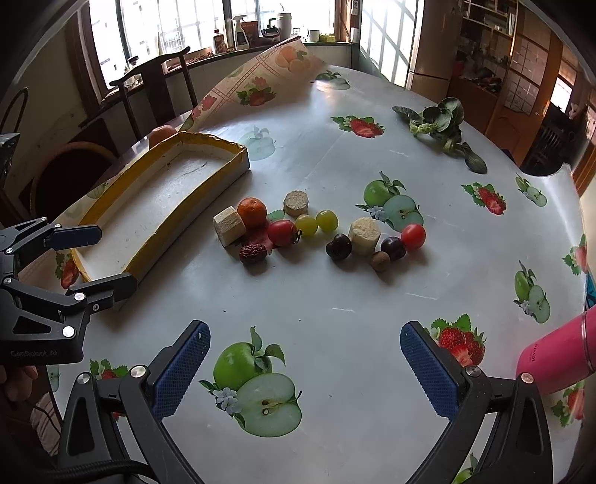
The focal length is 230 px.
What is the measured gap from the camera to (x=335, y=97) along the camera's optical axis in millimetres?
392

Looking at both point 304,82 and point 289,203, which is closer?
point 289,203

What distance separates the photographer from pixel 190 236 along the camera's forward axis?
0.876 ft

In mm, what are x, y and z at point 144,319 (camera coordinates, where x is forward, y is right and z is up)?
(203, -178, -70)

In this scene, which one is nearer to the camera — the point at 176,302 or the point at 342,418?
the point at 342,418

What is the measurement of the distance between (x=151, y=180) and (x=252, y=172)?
19.2cm

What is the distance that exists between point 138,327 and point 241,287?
5.17 inches

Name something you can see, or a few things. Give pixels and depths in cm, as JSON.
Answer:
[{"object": "red date", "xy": [252, 254], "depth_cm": 23.4}, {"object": "mandarin", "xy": [252, 211], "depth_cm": 25.4}, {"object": "table", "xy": [335, 298], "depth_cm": 22.1}, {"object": "pale cut chunk", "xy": [228, 225], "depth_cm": 23.9}, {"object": "cherry tomato", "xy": [282, 232], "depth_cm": 24.1}]

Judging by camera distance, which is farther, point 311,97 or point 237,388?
point 311,97

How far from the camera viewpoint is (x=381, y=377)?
0.565 ft

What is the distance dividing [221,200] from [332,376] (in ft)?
0.853

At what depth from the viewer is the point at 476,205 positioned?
0.907 ft

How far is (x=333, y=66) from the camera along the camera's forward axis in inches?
16.88

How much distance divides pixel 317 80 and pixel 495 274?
0.530 metres

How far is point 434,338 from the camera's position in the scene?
18.9 centimetres

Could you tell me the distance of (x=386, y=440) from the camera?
0.137 metres

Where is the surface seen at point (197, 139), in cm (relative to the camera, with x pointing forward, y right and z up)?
(34.7, -19.4, 21.2)

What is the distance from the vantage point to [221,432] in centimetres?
14.3
